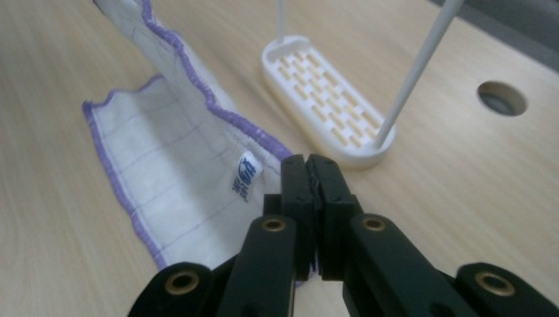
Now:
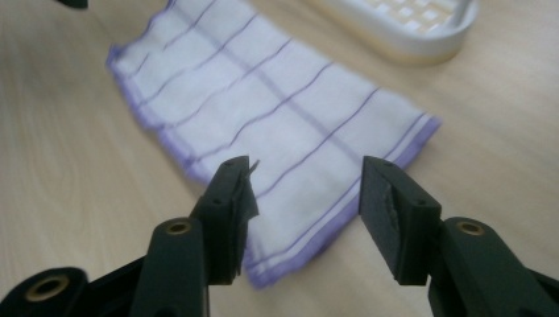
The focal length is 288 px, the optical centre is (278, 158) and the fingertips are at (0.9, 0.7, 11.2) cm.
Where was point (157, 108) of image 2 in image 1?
[131, 181]
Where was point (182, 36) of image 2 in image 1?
[166, 107]
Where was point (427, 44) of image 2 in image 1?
[355, 159]
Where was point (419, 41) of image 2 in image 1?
[349, 156]
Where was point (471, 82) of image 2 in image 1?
[383, 190]
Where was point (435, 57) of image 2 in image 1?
[360, 167]
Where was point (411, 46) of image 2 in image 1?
[344, 158]
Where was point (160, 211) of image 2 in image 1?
[104, 288]
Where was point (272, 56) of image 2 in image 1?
[236, 143]
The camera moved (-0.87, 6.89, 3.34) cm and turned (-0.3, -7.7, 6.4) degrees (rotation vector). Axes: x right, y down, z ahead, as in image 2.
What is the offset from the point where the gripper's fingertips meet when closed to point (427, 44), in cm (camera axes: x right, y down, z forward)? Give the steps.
In image 1: (355, 159)
Lens distortion: small
Corrected for the turn = (355, 159) rotated by (0.3, 7.7, -6.4) degrees = (398, 146)
Shift in y = 146 - 44 = 102 px
Pixels from centre = 146 - 158 = -12 px
Depth = (focal length * move down - pixels from centre * move ahead) / shift = (288 * 6.89 - (-12) * 3.34) / 102 = (1984.32 - (-40.08)) / 102 = 2024.4 / 102 = 19.8 cm
Right of the camera ~ 10.4 cm
Down from the camera ~ -7.9 cm
From the fingertips = (right, down, depth) - fingertips = (10.4, -7.9, 19.8) - (0.9, 0.7, 11.2) = (9.5, -8.6, 8.6) cm
Would closing now pinch that exact spot? no
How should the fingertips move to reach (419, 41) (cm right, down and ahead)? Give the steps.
In image 1: (349, 156)
Lens distortion: small
Corrected for the turn = (349, 156) rotated by (0.3, 7.7, -6.4) degrees = (391, 144)
Shift in y = 144 - 41 = 103 px
Pixels from centre = 144 - 158 = -14 px
Depth = (focal length * move down - pixels from centre * move ahead) / shift = (288 * 6.89 - (-14) * 3.34) / 103 = (1984.32 - (-46.76)) / 103 = 2031.08 / 103 = 19.7 cm
Right of the camera = (x - centre x) * depth / focal length = (419 - 278) * 19.7 / 288 = 9.6 cm
Down from the camera = (y - centre y) * depth / focal length = (41 - 158) * 19.7 / 288 = -8.0 cm
From the fingertips = (right, down, depth) - fingertips = (9.6, -8.0, 19.7) - (0.9, 0.7, 11.2) = (8.7, -8.7, 8.5) cm
Would closing now pinch that exact spot? no
